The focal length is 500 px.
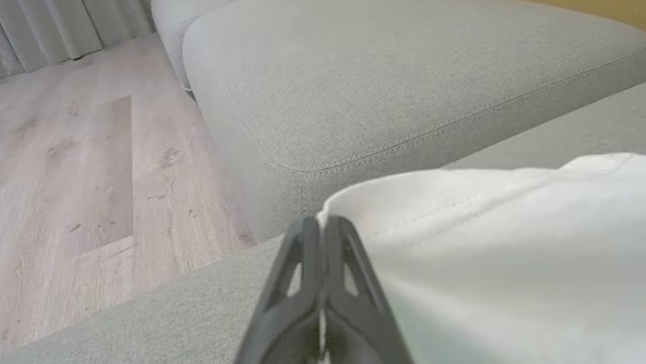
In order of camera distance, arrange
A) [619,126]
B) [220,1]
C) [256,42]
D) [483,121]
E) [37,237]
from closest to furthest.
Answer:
[619,126] < [483,121] < [256,42] < [37,237] < [220,1]

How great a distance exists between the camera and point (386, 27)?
0.77m

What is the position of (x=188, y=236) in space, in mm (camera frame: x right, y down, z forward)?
(-295, 123, 1091)

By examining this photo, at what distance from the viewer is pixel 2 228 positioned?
1.33 m

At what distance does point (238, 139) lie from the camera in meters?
0.69

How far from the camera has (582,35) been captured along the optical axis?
0.63 meters

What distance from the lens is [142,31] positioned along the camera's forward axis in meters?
3.32

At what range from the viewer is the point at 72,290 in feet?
3.31

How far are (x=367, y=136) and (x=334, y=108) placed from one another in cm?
7.0

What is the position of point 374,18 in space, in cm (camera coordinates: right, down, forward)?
(8.8, -27.5, 83.9)

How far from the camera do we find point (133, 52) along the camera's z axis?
2991 mm

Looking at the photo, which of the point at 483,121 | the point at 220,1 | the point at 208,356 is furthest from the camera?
the point at 220,1

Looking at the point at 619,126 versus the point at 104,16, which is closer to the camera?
the point at 619,126

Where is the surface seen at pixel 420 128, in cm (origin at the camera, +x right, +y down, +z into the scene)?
(10.8, -5.8, 54.0)

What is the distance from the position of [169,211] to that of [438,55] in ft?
2.68

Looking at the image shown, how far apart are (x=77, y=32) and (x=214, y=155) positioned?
2331 mm

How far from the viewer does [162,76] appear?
2333mm

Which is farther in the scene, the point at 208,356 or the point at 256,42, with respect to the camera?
the point at 256,42

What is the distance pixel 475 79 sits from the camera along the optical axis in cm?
58.0

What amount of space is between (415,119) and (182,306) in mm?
334

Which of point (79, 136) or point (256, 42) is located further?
point (79, 136)

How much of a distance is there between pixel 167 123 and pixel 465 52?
1352mm

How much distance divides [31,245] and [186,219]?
412mm
